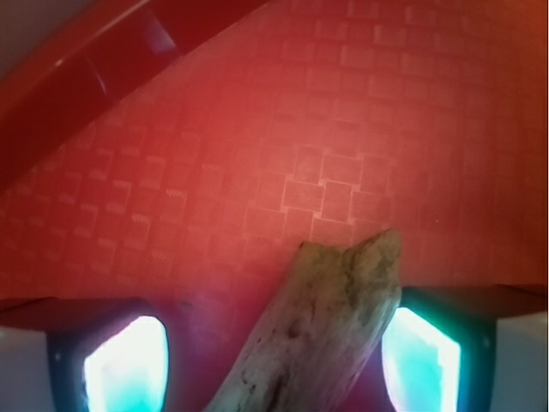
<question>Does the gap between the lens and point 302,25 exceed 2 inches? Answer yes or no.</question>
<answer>Yes</answer>
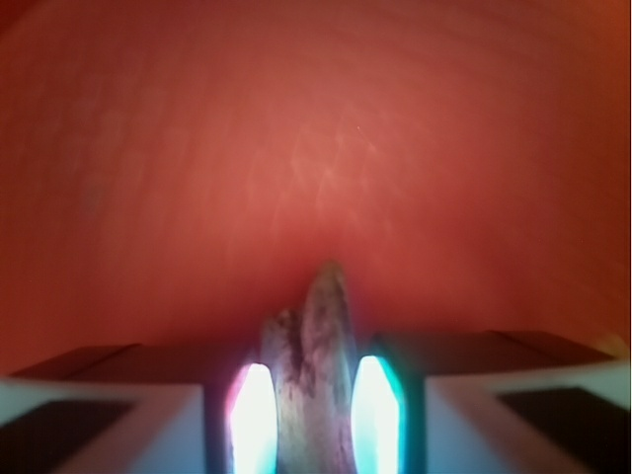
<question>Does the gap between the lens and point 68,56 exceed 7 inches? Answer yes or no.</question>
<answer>No</answer>
